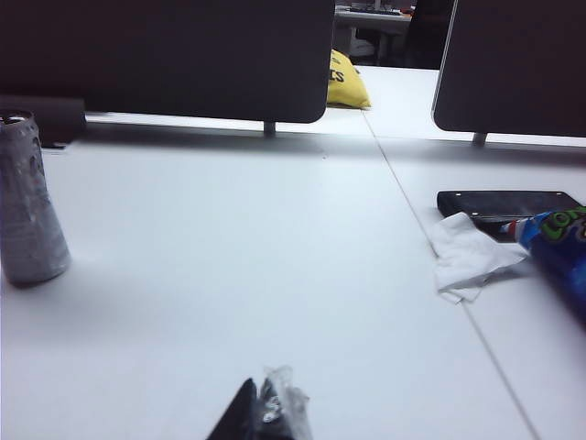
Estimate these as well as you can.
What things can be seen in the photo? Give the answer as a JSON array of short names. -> ["grey can", "white table", "dark desk dividers", "yellow bag", "white tissue", "black phone-like object", "blue packet", "gripper tip"]
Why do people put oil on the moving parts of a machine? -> Oil reduces friction, so the parts move smoothly and wear out more slowly.
Tell me the distance from the viewpoint to the white tissue located at (x=467, y=257). -> 44.0 centimetres
What distance separates the surface at (x=333, y=107) from the camera? -> 95.7 centimetres
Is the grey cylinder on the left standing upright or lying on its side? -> Standing upright
Estimate the distance that separates the blue packet located at (x=558, y=252) and the white tissue located at (x=467, y=257). -> 8.2 centimetres
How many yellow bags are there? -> One
